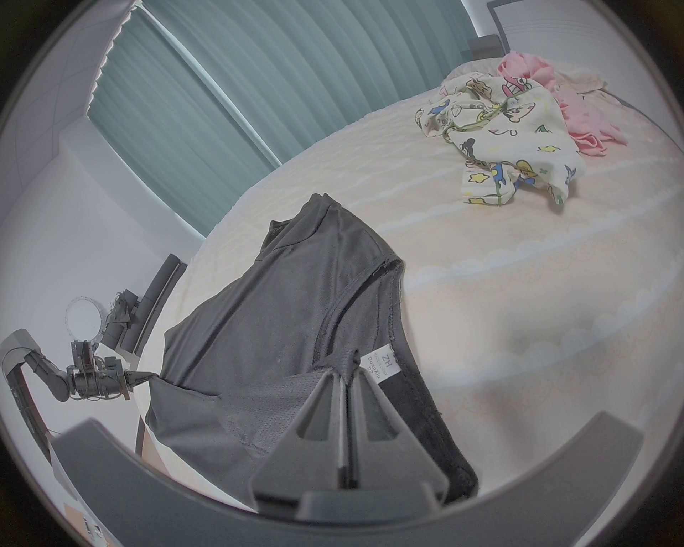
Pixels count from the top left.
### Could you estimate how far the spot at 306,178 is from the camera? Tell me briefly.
Looking through the camera, the spot at 306,178 is about 51.5cm away.

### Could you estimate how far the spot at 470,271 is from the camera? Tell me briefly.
Looking through the camera, the spot at 470,271 is about 12.5cm away.

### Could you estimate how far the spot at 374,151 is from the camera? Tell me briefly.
Looking through the camera, the spot at 374,151 is about 37.5cm away.

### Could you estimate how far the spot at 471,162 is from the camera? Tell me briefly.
Looking through the camera, the spot at 471,162 is about 18.6cm away.

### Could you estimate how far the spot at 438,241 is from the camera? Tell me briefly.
Looking through the camera, the spot at 438,241 is about 15.5cm away.

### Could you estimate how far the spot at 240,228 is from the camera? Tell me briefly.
Looking through the camera, the spot at 240,228 is about 59.1cm away.

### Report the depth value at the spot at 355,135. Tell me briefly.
The spot at 355,135 has a depth from the camera of 59.7cm.

